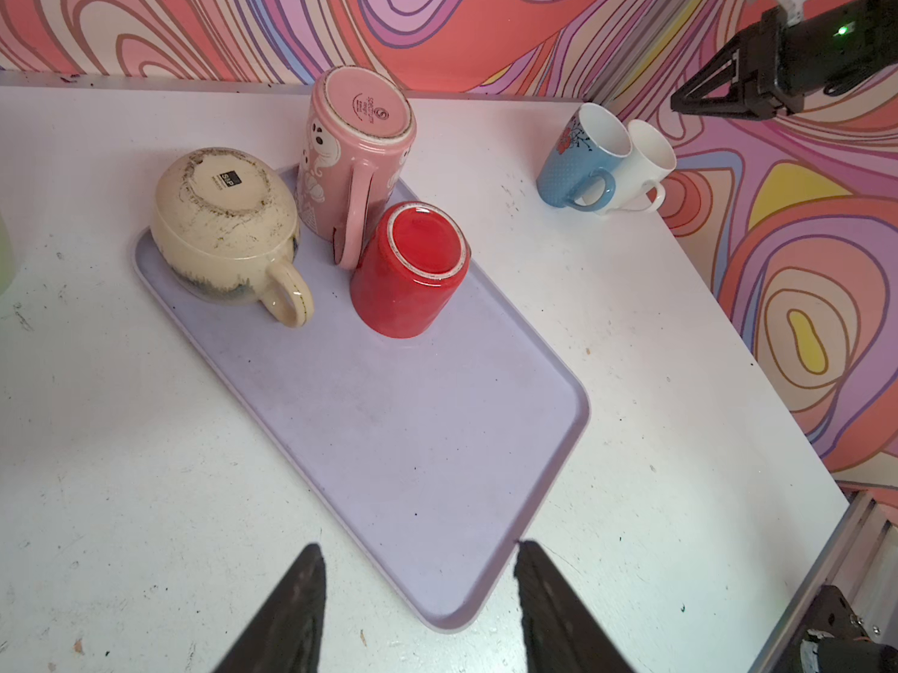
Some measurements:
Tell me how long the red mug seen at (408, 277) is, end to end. 11.4 cm
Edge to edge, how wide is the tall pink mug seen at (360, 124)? 7.6 cm
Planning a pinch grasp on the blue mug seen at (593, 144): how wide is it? 7.8 cm
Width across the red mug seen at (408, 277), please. 7.8 cm
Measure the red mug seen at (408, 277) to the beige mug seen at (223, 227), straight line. 13.1 cm
